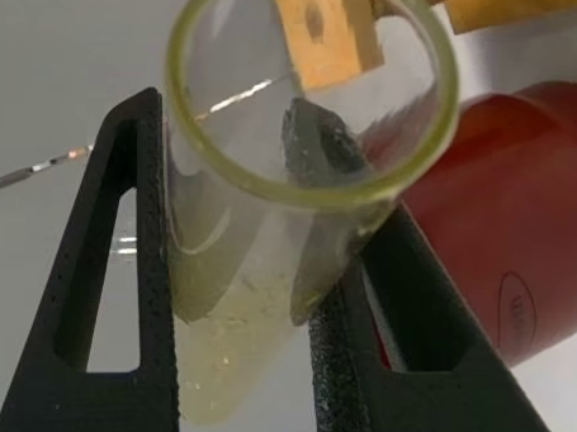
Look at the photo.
- Between the red cup at [535, 221] and point [65, 107], which is further from where the shot was taken? Answer in a sentence.
- That's point [65, 107].
- Out of point [564, 328] and point [493, 67], which is closer in? Tell me briefly.
- Going with point [564, 328].
- Point [28, 259] and point [373, 399]: which of them is farther from the lens? Tell me briefly.
- Looks like point [28, 259].
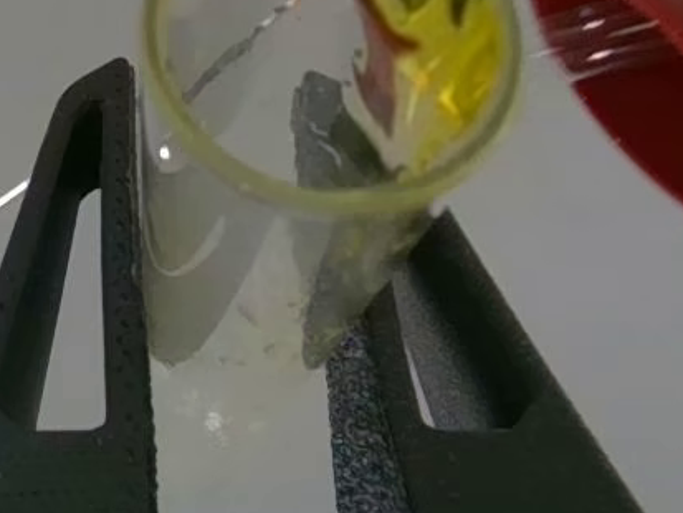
- Between point [571, 28] and point [30, 45], which is further from where the shot was taken? Answer in a sentence.
- That's point [30, 45].
- Out of point [559, 460] and point [503, 245], which is closer in? Tell me briefly.
- Going with point [559, 460].
- Point [528, 394] and point [662, 68]: which of them is farther from the lens? Tell me briefly.
- Looks like point [662, 68].
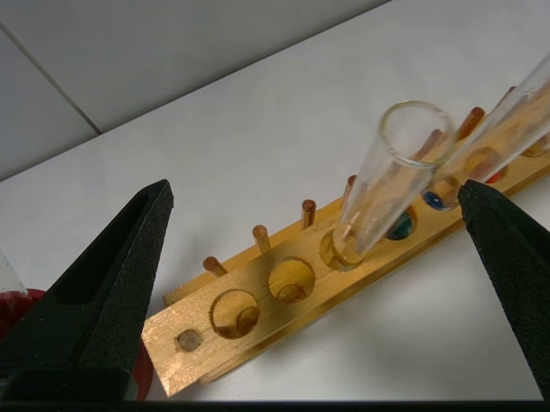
- Between point [291, 190] and the yellow tube at [382, 188], which is further from where the shot was taken? Answer in a sentence.
- That's point [291, 190].
- Out of point [412, 33] and point [193, 347], which is closer in? Tell me briefly.
- Going with point [193, 347].
- Point [105, 258] and point [251, 345]: which of them is farther from the lens? Tell me briefly.
- Looks like point [251, 345].
